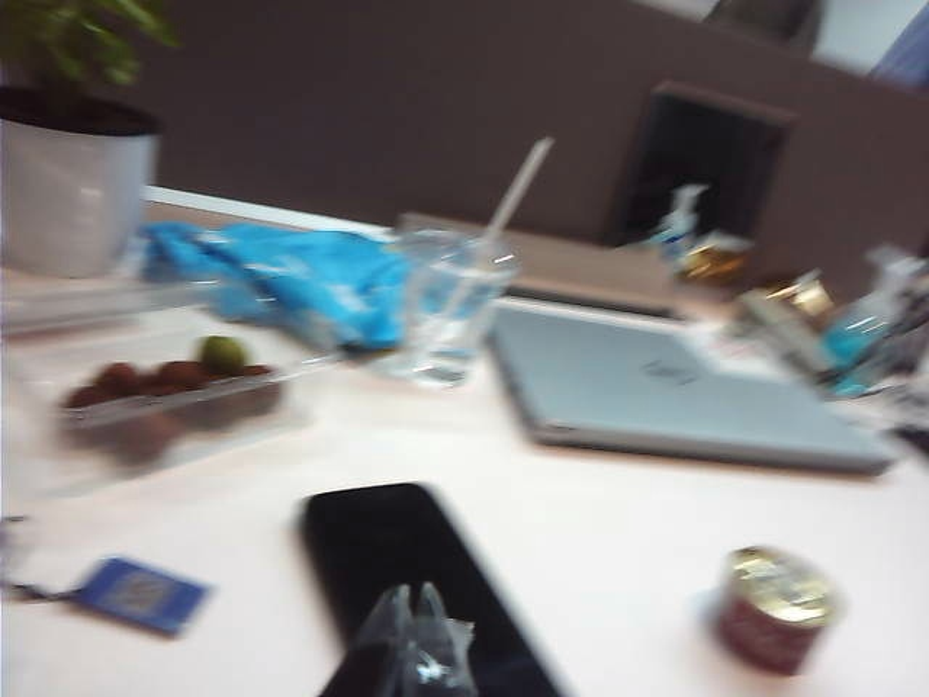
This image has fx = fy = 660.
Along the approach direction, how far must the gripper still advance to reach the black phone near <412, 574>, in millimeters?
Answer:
161 millimeters.
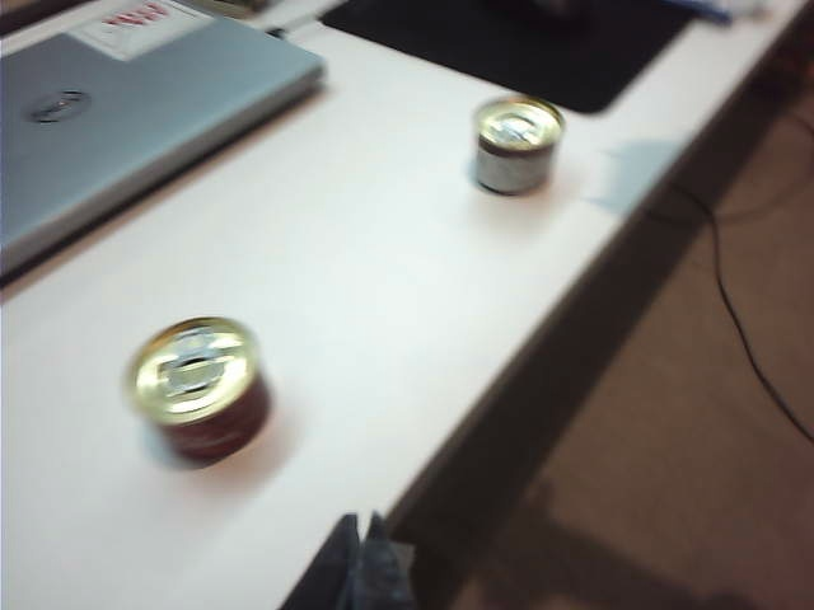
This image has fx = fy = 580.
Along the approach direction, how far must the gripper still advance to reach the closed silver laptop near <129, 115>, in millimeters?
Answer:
345 millimeters.
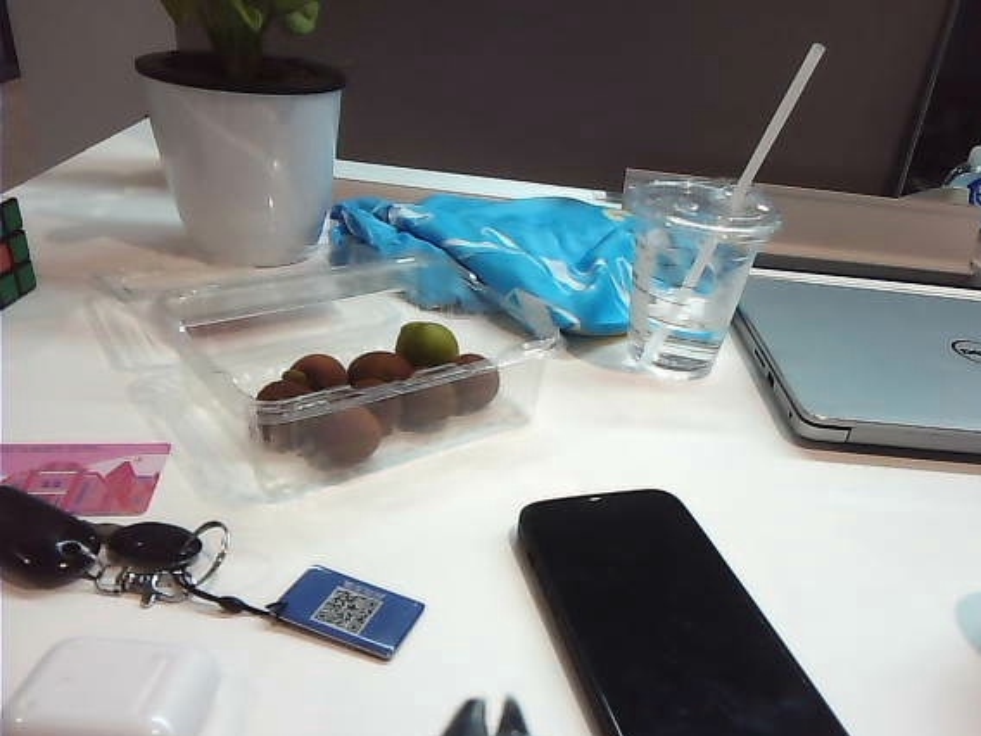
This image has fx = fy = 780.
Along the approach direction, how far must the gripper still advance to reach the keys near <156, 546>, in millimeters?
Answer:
173 millimeters.
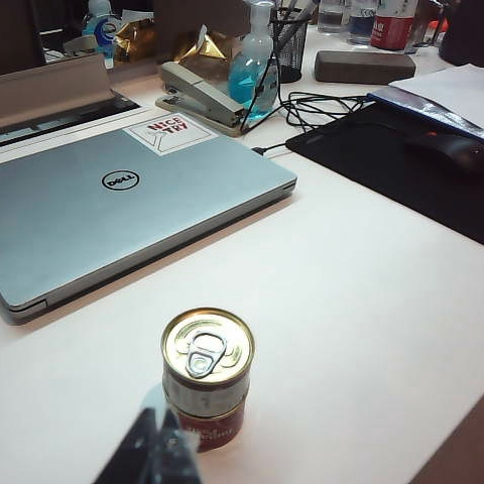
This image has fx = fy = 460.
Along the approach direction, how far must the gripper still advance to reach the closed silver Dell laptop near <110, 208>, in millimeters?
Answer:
340 millimeters.
